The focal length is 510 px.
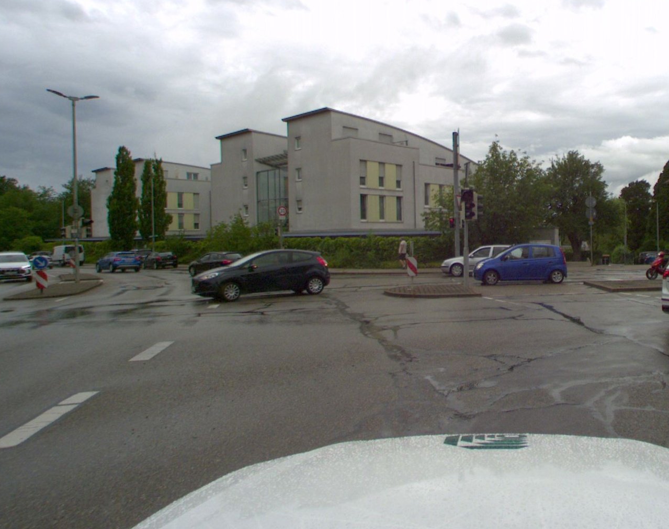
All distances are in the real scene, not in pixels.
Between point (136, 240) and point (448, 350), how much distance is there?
72355mm

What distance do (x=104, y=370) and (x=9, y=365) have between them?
1.73 meters

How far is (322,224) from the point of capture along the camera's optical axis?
44873 mm

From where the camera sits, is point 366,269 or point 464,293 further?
point 366,269

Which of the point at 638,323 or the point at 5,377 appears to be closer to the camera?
the point at 5,377

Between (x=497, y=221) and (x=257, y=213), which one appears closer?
(x=497, y=221)

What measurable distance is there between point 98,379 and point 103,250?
222 feet

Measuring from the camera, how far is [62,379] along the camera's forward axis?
24.4ft

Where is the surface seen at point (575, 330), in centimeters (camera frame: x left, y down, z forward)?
(-422, 119, 825)

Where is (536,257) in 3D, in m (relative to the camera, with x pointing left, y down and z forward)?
(-7.18, -0.21, 16.97)

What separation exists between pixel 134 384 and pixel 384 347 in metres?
3.18

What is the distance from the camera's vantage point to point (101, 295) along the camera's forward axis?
76.4 feet

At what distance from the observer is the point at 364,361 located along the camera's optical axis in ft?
23.4

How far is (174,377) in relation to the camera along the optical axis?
23.2ft

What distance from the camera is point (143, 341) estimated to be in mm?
9970

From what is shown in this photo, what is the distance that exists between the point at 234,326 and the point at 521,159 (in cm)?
2239

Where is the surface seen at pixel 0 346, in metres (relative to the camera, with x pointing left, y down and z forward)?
(5.45, 1.35, 10.79)

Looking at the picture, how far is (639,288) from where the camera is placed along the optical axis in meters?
13.6

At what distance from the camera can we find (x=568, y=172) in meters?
46.2

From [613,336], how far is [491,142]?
21.2 meters

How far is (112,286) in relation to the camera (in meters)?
29.3

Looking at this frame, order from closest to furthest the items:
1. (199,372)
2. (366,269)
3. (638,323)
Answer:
1. (199,372)
2. (638,323)
3. (366,269)

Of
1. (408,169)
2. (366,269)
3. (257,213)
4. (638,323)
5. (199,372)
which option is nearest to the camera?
(199,372)
